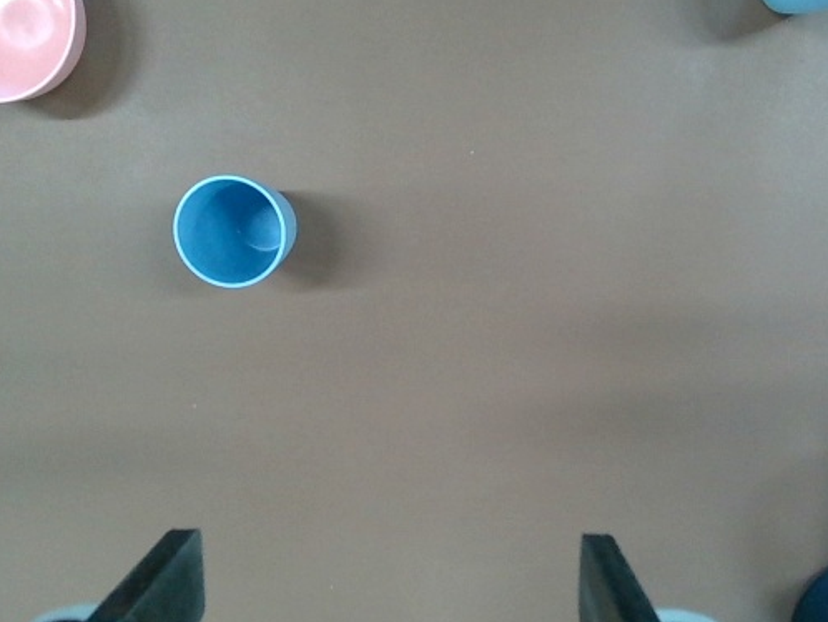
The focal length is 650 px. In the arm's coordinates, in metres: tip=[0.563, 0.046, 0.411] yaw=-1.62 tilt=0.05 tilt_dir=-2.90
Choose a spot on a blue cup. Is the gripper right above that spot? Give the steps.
Blue cup: at (233, 225)
Where the gripper would land: (416, 308)
Offset right in the picture ≈ -0.154 m
Offset up in the picture ≈ 0.076 m
Picture right, in the arm's axes = (cos(yaw), sin(yaw)) = (cos(-1.62), sin(-1.62)) = (-0.049, -0.999)
Picture up, in the arm's axes = (-sin(yaw), cos(yaw)) = (0.999, -0.049)
Move = offset right × picture right + offset up × picture up = -0.154 × (-0.049, -0.999) + 0.076 × (0.999, -0.049) = (0.083, 0.150) m
New position = tip + move = (0.563, 0.046) + (0.083, 0.150) = (0.646, 0.196) m
Length of the move = √(0.083² + 0.150²) = 0.171 m
Lined up (within 0.02 m)? 0.171 ≥ 0.02, so no
